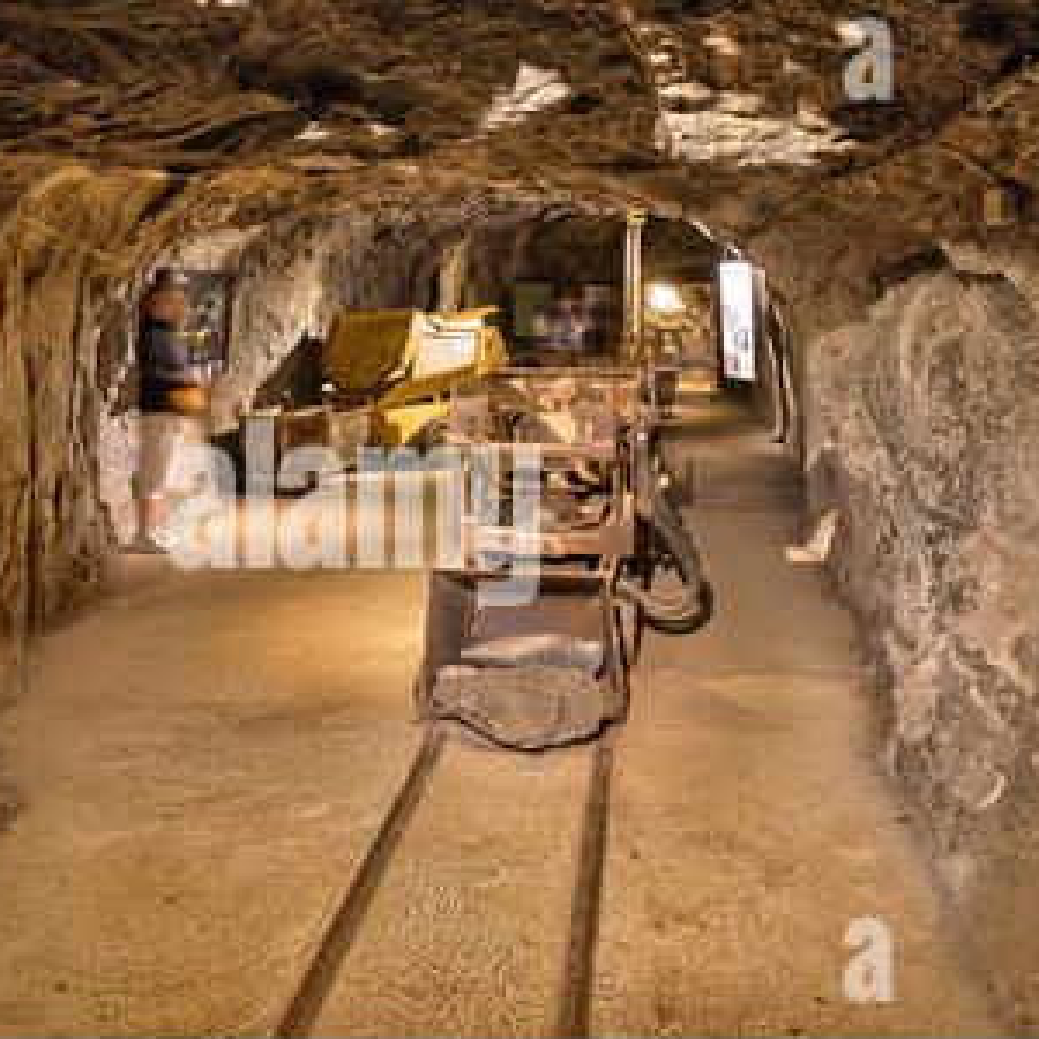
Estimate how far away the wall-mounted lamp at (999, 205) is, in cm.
368.8
